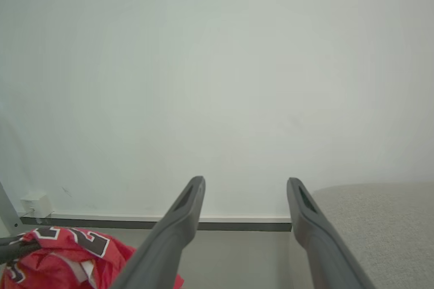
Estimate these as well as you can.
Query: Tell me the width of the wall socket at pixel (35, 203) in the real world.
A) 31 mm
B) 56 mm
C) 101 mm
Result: C) 101 mm
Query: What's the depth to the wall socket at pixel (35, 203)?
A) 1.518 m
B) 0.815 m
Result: B) 0.815 m
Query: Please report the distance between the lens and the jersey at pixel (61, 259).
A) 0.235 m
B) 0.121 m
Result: A) 0.235 m
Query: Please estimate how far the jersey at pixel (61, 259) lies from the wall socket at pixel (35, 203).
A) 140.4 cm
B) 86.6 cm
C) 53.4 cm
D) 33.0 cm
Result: B) 86.6 cm
